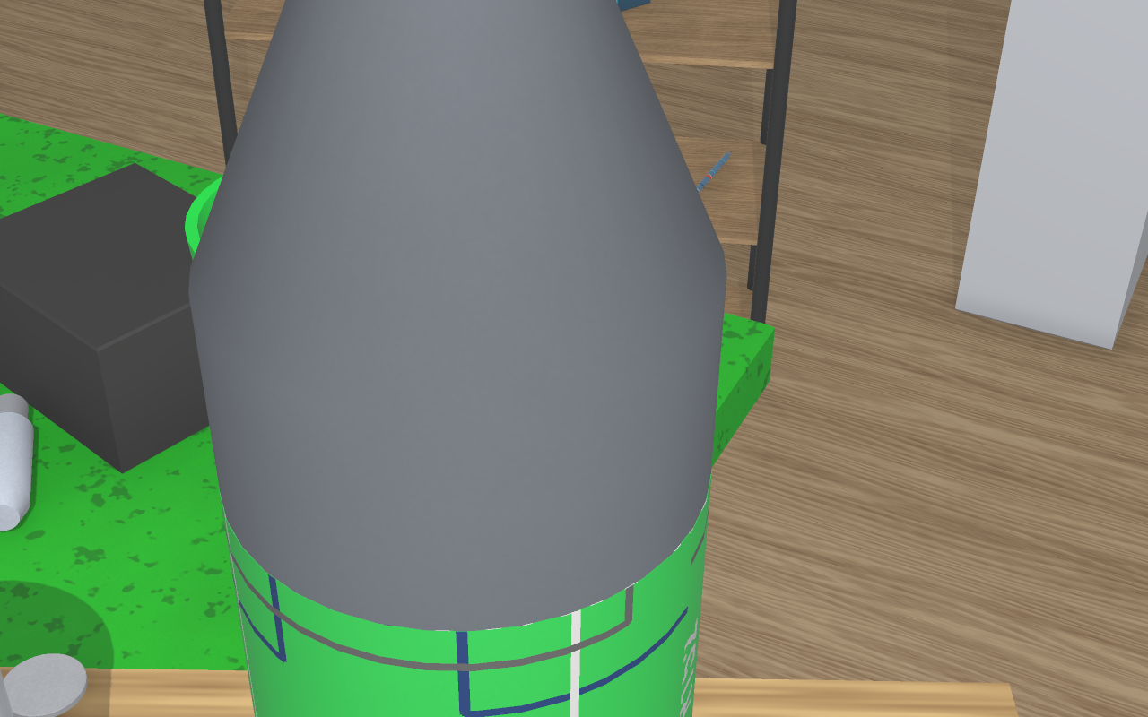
the box located at (104, 315) z distance from camera: 18 inches
the point at (156, 384) z distance from camera: 19 inches
the point at (242, 430) z distance from camera: 8 inches
the point at (78, 6) z distance from camera: 109 inches
the coin located at (46, 686) z distance from camera: 16 inches
the point at (53, 303) z distance from camera: 18 inches
the point at (423, 548) camera range: 8 inches
the point at (200, 447) z distance from camera: 19 inches
